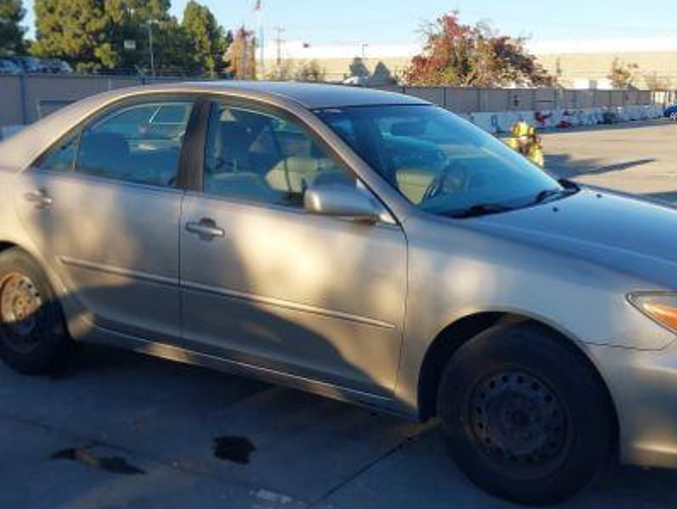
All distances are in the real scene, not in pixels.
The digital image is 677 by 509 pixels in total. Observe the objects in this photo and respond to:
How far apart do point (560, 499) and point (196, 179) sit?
2182 millimetres

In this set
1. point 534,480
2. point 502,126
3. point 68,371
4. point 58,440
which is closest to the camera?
point 534,480

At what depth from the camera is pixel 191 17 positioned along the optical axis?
69.4 metres

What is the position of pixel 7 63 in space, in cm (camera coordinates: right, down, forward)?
(-1614, -935, 4308)

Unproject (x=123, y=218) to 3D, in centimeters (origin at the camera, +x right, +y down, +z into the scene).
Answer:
(-105, -18, 430)

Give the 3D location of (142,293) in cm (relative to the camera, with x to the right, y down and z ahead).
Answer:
(-95, 19, 428)

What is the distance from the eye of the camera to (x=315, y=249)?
3682mm

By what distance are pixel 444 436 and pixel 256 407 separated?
1.24 meters

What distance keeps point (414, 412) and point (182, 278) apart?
4.23 ft

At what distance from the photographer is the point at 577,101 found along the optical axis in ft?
146

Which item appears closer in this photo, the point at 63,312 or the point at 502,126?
the point at 63,312

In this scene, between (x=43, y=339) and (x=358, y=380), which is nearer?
(x=358, y=380)

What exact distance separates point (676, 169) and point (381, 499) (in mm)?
14867

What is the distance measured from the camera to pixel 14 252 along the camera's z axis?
15.8 feet

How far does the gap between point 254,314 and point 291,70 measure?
73153mm

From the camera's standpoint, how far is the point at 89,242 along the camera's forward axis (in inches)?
175

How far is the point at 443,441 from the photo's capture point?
3.91 metres

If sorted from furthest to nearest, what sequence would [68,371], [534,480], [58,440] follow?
[68,371]
[58,440]
[534,480]

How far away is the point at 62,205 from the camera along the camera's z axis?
4.55 meters

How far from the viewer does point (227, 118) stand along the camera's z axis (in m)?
4.17

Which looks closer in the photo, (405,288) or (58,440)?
(405,288)

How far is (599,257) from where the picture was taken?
3199 millimetres

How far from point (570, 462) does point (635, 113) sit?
1916 inches
